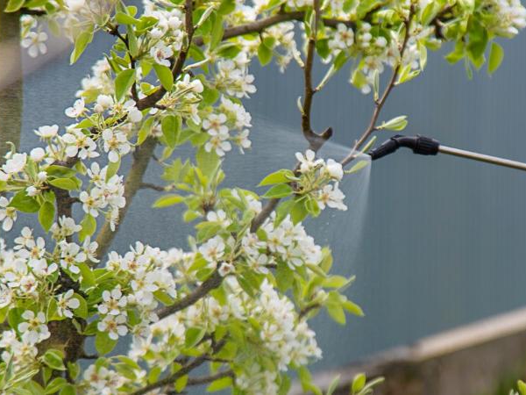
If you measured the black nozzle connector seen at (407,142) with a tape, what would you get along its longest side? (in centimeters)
7 centimeters
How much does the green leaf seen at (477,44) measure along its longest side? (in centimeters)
5 centimeters
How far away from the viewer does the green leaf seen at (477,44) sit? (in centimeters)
126 centimeters
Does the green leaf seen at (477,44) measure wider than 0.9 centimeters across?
yes
